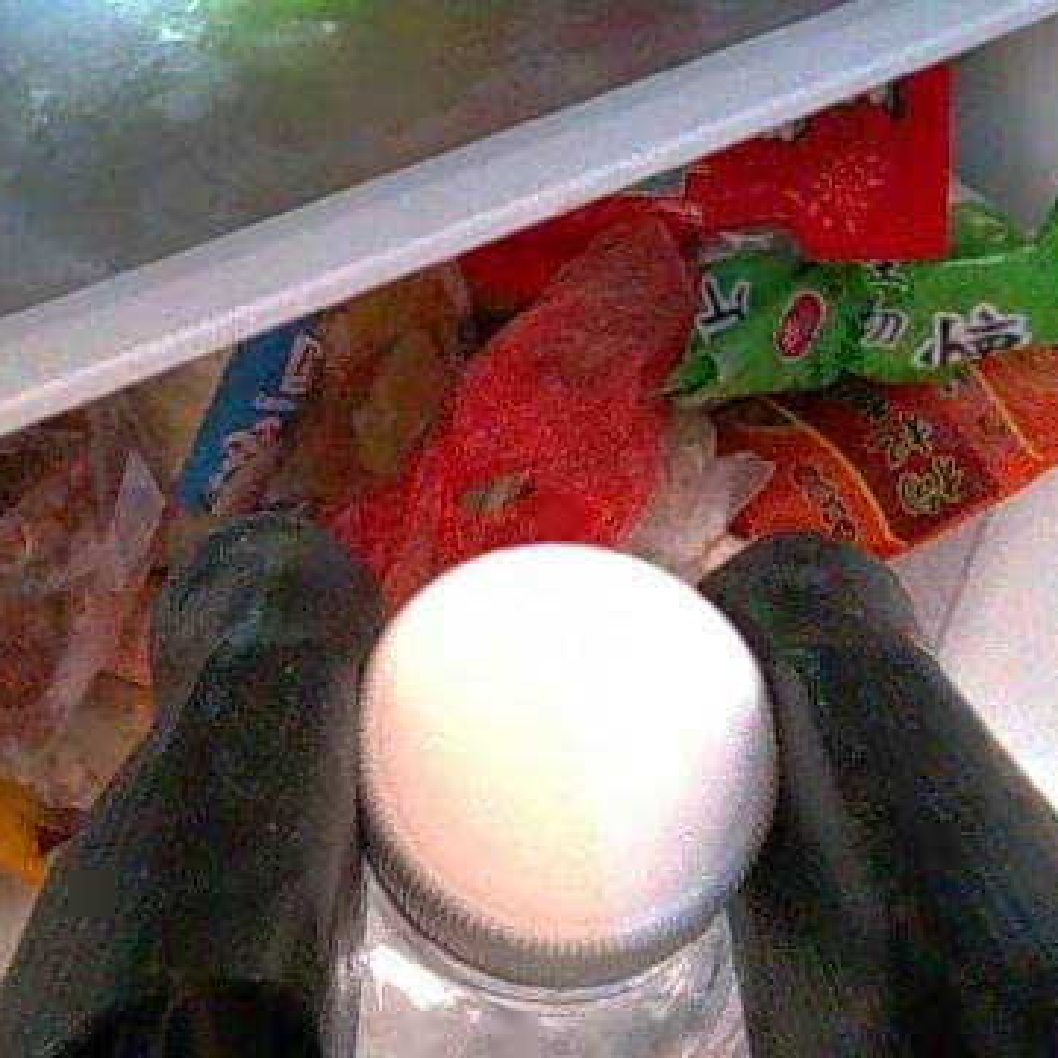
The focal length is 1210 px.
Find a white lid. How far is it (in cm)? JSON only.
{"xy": [571, 753], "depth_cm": 7.5}
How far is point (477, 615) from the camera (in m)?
0.080
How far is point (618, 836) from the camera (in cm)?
7.3
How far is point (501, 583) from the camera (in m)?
0.082
